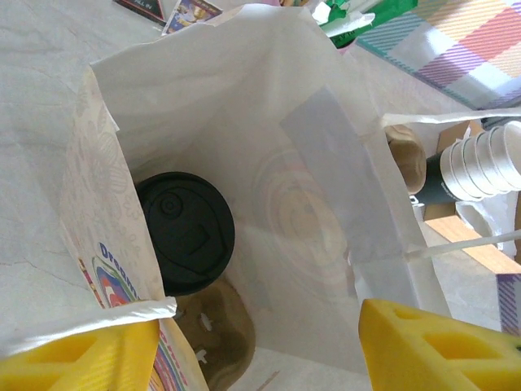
> would the takeout coffee travel farther from the camera or closer to it on its way to the brown pulp cup carrier? Format: JSON
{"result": "farther"}
> Given the brown pulp cup carrier, is the takeout coffee down or up from it in the picture? Format: JSON
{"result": "up"}
> Left or right: which lateral move takes the gripper away from the takeout coffee? Format: JSON
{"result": "right"}
